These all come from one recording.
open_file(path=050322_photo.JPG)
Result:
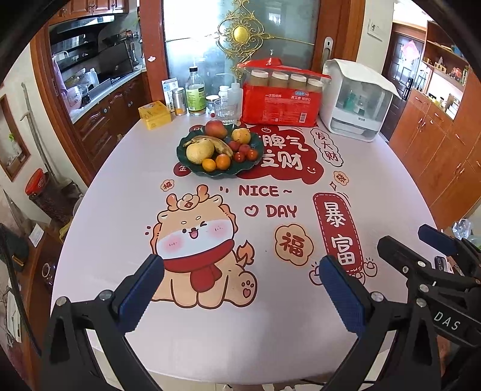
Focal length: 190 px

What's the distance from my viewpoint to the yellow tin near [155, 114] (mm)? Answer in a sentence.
The picture puts the yellow tin near [155, 114] at a depth of 592 mm.
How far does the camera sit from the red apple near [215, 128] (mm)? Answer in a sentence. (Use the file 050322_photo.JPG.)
From the lens, the red apple near [215, 128] is about 495 mm away.
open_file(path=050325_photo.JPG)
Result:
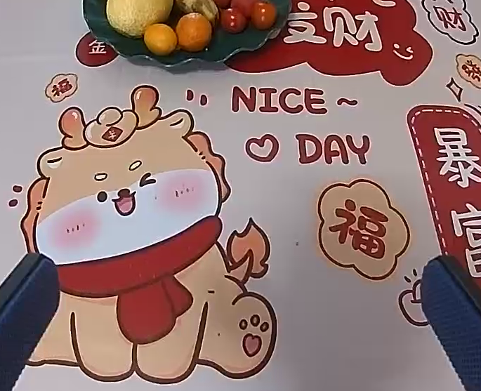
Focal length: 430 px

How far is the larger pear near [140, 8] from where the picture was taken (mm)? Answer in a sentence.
Relative to the camera, the larger pear near [140, 8] sits at a depth of 398 mm.
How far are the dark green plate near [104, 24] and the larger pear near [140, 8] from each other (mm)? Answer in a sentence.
As the crow flies, the dark green plate near [104, 24] to the larger pear near [140, 8] is 54 mm.
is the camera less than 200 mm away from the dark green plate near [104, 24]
Nope.
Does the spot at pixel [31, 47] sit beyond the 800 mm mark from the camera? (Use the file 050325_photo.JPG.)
Nope.
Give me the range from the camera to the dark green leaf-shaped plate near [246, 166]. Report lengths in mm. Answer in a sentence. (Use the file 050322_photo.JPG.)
Looking through the camera, the dark green leaf-shaped plate near [246, 166] is about 451 mm away.
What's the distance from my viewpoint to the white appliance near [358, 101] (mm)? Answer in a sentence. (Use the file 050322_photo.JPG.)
Looking through the camera, the white appliance near [358, 101] is about 502 mm away.
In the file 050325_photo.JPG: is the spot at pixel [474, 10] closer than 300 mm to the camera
Nope.
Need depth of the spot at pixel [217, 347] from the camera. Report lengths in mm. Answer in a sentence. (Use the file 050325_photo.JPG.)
Seen from the camera, the spot at pixel [217, 347] lies at a depth of 303 mm.
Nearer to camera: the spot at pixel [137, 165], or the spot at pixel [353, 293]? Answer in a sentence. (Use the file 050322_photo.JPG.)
Of the spot at pixel [137, 165] and the spot at pixel [353, 293], the camera is closer to the spot at pixel [353, 293].
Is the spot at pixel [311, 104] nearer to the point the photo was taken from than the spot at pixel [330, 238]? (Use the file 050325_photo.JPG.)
Nope.
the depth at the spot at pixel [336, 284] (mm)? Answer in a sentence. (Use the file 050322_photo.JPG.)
The range from the camera to the spot at pixel [336, 284] is 86 mm.
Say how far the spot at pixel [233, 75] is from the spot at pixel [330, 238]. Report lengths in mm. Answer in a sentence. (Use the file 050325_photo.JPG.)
The vector from the spot at pixel [233, 75] to the spot at pixel [330, 238] has a length of 195 mm.
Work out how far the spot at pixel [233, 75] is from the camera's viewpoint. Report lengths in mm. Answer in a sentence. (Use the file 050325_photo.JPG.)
The spot at pixel [233, 75] sits 428 mm from the camera.
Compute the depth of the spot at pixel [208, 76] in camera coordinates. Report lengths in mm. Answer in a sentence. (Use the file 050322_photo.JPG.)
The spot at pixel [208, 76] sits 632 mm from the camera.
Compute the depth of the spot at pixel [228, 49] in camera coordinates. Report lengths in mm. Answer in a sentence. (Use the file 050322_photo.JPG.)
The spot at pixel [228, 49] is at a depth of 539 mm.
